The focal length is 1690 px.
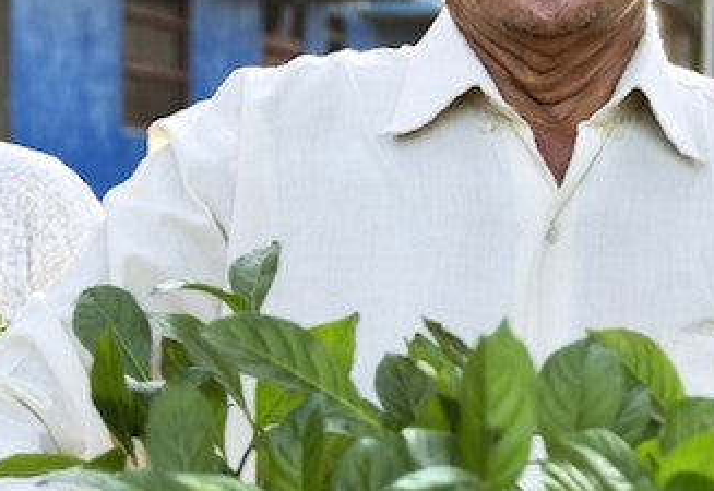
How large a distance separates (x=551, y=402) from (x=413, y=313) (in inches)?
33.7

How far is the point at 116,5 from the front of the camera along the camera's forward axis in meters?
12.2

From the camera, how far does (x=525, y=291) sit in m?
1.78

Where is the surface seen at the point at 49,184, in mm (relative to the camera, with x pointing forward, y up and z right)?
(2919, 105, -526)

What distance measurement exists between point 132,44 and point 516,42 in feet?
36.2

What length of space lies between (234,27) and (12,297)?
1184 centimetres

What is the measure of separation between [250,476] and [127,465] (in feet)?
1.12

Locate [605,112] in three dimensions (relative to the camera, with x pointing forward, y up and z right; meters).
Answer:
(1.83, 0.15, 0.27)

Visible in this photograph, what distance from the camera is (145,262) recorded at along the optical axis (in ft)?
5.35

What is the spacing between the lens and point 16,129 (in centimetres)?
1059

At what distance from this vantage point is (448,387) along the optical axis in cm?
92

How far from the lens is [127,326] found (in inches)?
44.6

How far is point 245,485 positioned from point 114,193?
36.1 inches

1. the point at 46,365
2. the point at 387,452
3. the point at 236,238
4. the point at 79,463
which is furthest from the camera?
the point at 236,238

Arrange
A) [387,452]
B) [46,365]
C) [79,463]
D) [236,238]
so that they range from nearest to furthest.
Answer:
[387,452] → [79,463] → [46,365] → [236,238]

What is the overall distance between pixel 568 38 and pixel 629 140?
0.14m

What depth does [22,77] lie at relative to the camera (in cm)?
1064

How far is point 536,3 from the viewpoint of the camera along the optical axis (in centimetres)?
188

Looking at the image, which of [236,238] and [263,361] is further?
[236,238]

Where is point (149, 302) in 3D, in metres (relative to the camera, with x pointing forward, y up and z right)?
(1.54, -0.05, -0.19)

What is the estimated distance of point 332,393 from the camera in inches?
37.1

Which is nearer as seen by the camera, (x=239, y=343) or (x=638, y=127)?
(x=239, y=343)

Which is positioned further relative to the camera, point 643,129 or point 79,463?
point 643,129
